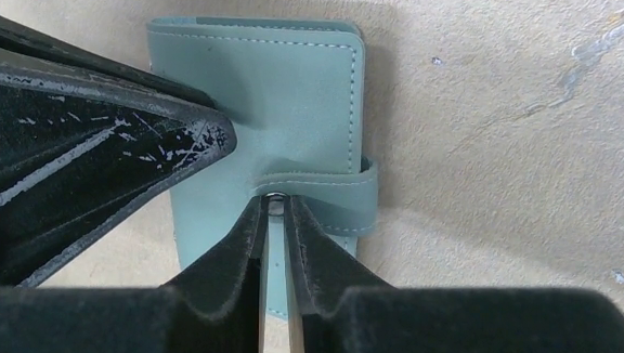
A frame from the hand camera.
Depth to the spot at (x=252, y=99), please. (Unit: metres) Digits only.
0.142
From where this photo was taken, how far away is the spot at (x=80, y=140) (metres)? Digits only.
0.113
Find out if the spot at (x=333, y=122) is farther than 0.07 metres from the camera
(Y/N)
Y.
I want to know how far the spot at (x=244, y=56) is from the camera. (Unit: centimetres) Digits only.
13.8
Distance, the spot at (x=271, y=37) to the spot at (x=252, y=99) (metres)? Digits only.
0.020
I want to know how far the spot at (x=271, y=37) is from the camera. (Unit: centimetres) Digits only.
13.2
